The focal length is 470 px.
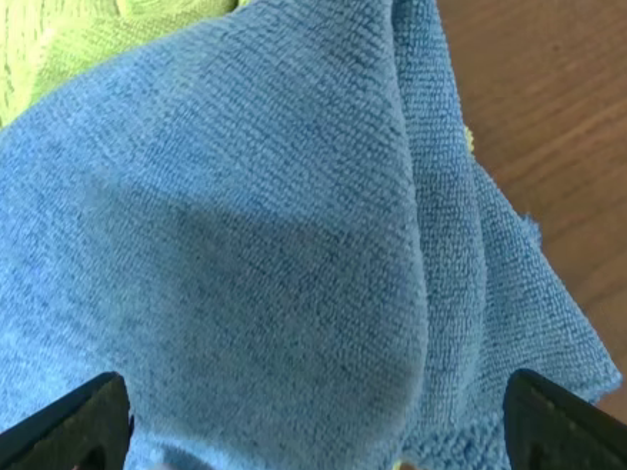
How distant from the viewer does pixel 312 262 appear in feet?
0.369

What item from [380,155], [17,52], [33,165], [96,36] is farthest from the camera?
[17,52]

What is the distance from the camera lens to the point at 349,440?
0.114 metres

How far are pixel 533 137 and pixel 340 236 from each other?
9.7 centimetres

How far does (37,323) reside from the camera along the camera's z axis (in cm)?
12.7

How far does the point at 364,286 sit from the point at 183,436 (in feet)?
0.210

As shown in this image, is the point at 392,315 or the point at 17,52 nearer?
the point at 392,315

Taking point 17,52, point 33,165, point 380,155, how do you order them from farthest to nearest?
point 17,52 > point 33,165 > point 380,155

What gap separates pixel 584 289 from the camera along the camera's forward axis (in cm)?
14.7

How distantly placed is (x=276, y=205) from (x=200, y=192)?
20 mm

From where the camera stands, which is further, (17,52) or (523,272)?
(17,52)

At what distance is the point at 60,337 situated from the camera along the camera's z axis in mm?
126

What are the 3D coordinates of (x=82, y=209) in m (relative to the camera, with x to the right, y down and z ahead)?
(-0.062, -0.007, 0.123)

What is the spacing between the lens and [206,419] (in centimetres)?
12.1

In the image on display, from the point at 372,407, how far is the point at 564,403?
0.167 ft

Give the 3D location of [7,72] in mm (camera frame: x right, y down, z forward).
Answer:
(-114, -61, 171)

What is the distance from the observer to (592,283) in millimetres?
148

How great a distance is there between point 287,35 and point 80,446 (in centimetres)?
9.0

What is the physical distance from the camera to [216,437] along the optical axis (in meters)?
0.121

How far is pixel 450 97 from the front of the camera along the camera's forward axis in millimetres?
113

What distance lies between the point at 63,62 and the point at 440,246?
128 mm

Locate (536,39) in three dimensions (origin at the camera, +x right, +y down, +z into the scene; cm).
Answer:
(8.5, -7.5, 17.7)
